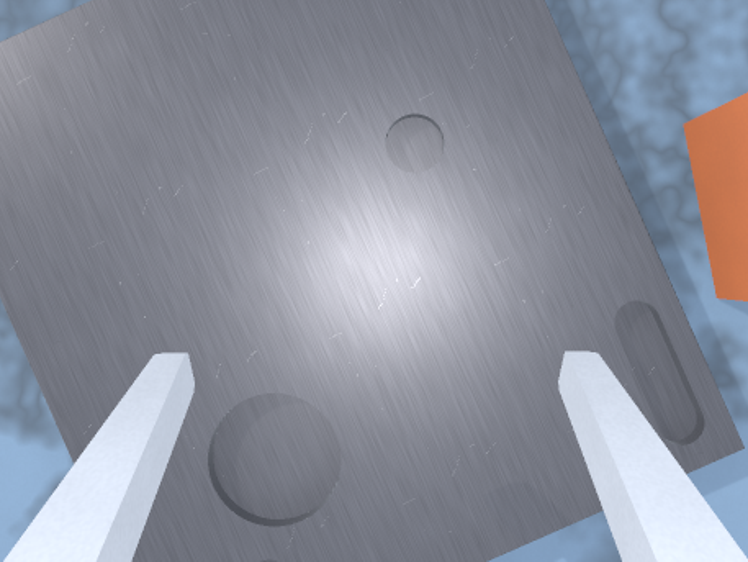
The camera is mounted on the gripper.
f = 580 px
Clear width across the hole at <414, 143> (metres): 0.02
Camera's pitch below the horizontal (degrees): 88
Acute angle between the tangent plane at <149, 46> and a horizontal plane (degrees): 0
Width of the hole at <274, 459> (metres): 0.04
